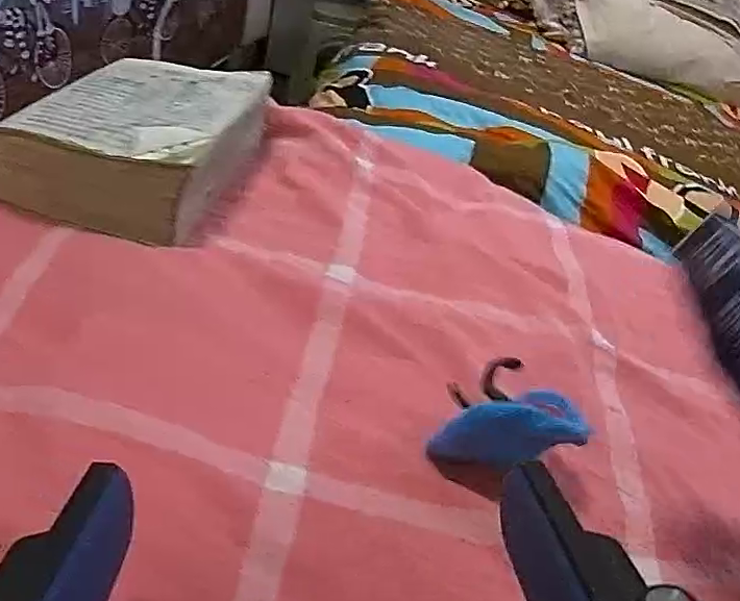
Query: The spot at [355, 214] and the spot at [146, 214]: which of them is farther from the lens?
Result: The spot at [355, 214].
Query: how far away is the spot at [726, 489] from the camera in this shot
Result: 7.5in.
Query: The spot at [691, 539] or the spot at [166, 38], farther from camera?
Result: The spot at [166, 38].
Query: The spot at [341, 157] and the spot at [701, 448]: which of them is farther from the lens?
Result: The spot at [341, 157].
Query: What is the distance between the spot at [166, 38] and the spot at [355, 214], measured point to point?
Result: 40.3in.
Query: What is the direct line distance between the spot at [146, 214] and the spot at [341, 157]?
Result: 4.5in.
Query: How far do you reckon the spot at [701, 448] is from the spot at [726, 489]?
Result: 0.8in.
